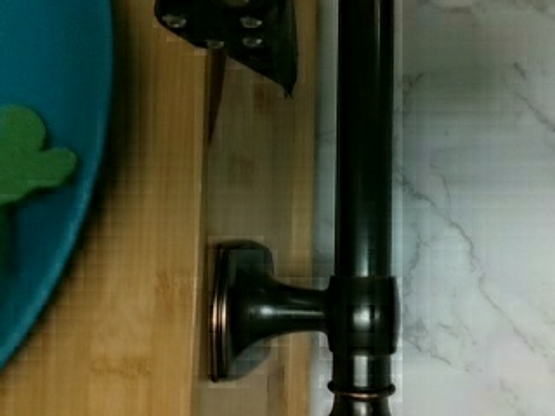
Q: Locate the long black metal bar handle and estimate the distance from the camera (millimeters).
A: (365, 174), 196 millimeters
